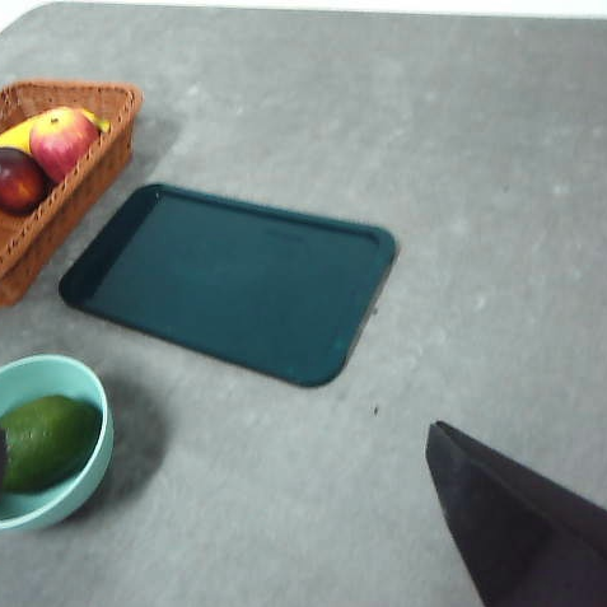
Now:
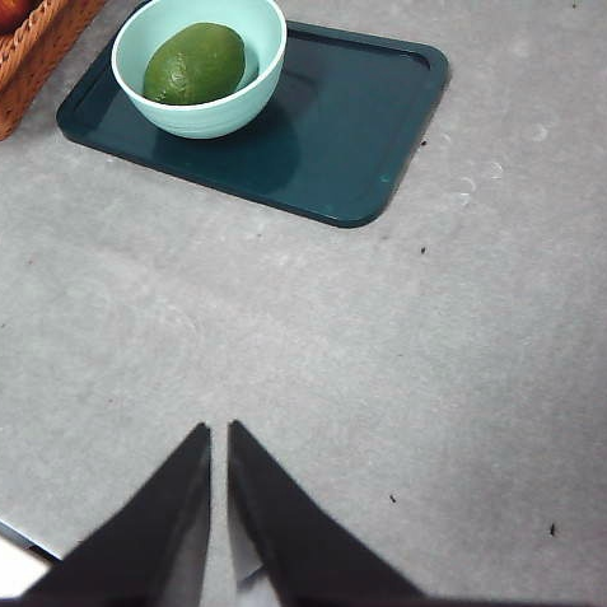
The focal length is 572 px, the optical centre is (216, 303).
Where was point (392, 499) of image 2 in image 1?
out of view
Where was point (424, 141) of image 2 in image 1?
[375, 310]
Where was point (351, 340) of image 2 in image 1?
[311, 498]
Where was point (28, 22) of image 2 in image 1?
[37, 213]
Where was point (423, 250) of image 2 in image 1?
[375, 410]
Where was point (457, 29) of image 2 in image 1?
[404, 211]
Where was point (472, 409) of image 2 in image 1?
[423, 570]
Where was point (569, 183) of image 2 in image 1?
[505, 349]
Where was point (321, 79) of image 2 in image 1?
[287, 254]
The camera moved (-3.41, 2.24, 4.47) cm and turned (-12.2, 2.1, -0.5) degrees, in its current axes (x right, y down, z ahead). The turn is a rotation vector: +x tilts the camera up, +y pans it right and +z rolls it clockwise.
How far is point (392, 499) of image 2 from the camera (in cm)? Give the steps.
Same point in image 1: out of view, so can't triangulate
Estimated depth ≈ 29.7 cm
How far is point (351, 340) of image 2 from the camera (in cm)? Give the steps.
Same point in image 1: (311, 498)
Lens distortion: small
Corrected for the turn = (311, 498) rotated by (12.2, -2.1, 0.5) degrees = (284, 369)
Shift in x = 284 - 351 = -67 px
Pixels from centre = 284 - 216 = 68 px
Depth = (focal length × move right - pixels from centre × move ahead) / shift = (572 × (-3.41) - 68 × 4.47) / (-67) = (-1950.52 - 303.96) / (-67) = -2254.48 / (-67) = 33.6 cm
